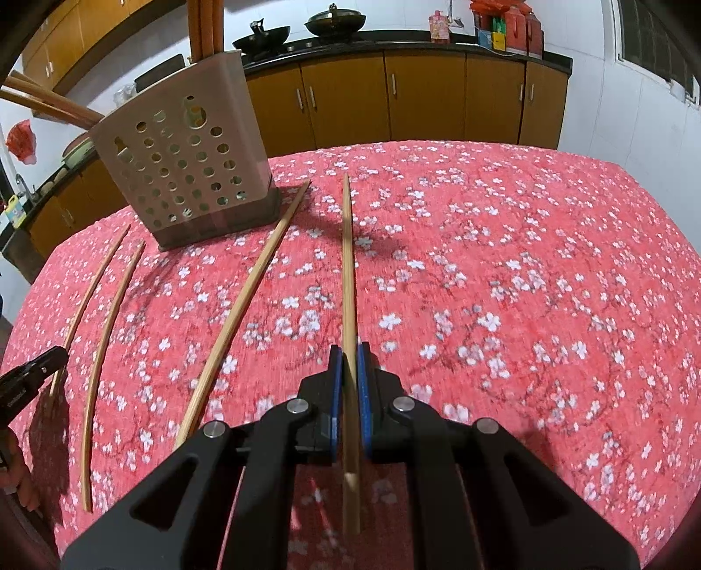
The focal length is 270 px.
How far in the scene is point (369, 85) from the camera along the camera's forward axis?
0.997 meters

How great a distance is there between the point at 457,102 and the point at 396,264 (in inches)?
54.06

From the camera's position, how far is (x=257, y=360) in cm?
13.5

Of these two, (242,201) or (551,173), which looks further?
(551,173)

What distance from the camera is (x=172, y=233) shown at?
0.678 ft

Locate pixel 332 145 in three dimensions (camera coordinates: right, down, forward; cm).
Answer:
(-8.9, -69.8, 122.7)

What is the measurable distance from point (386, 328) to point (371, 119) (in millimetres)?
1293

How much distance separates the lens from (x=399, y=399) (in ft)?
0.267

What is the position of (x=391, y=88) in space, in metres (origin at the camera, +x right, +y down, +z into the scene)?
(0.191, -0.916, 1.010)

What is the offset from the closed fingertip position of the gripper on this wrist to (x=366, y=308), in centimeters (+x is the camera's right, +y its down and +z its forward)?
(0.8, -2.3, 2.0)

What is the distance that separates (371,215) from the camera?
204mm

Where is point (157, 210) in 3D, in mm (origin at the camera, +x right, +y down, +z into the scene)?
(-167, -65, 185)

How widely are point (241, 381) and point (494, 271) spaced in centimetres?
16.2

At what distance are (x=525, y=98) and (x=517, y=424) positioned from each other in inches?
66.00

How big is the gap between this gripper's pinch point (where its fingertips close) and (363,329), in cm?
1.9

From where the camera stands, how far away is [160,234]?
205 millimetres

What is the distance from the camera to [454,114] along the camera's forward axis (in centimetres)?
111.5

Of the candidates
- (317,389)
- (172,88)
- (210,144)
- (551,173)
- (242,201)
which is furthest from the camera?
(551,173)

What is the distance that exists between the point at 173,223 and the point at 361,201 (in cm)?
16.8

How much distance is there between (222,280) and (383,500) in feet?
0.550

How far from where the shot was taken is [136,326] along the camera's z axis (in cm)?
15.9

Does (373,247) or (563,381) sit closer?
(563,381)

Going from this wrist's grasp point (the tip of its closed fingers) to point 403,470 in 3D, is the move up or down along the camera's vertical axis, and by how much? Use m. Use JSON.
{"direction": "down", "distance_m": 0.042}

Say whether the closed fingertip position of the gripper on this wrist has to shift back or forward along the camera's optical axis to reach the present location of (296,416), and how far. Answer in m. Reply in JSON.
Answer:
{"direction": "back", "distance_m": 0.056}

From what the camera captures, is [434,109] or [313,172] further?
[434,109]

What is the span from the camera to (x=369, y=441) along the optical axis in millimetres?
68

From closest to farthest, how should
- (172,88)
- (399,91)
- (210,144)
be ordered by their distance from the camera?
(172,88) < (210,144) < (399,91)
